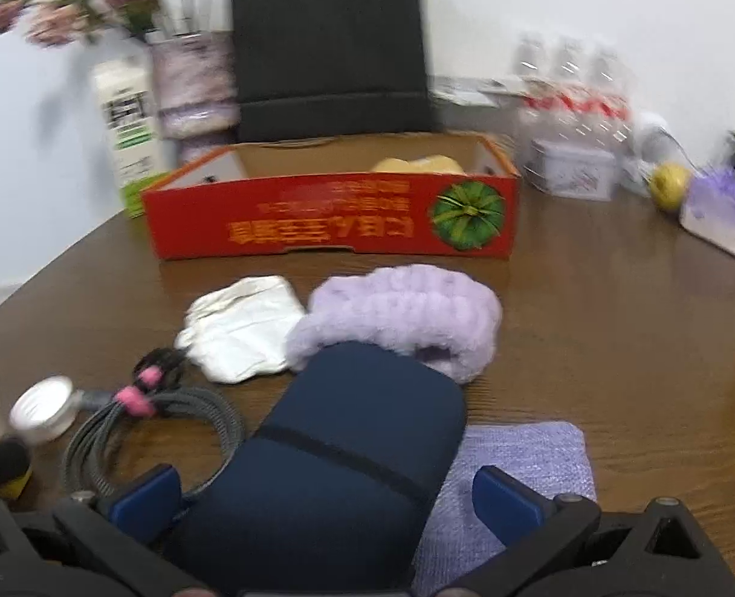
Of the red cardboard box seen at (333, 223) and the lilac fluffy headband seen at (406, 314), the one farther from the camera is the red cardboard box.
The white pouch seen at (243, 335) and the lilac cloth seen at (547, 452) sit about 0.175 metres from each other.
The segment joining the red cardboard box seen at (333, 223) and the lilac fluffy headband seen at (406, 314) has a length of 0.181 metres.
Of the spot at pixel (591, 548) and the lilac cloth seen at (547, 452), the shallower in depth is the spot at pixel (591, 548).
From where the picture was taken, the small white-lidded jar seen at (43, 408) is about 0.192 metres away.
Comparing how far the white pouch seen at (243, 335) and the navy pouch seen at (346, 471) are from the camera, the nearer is the navy pouch.
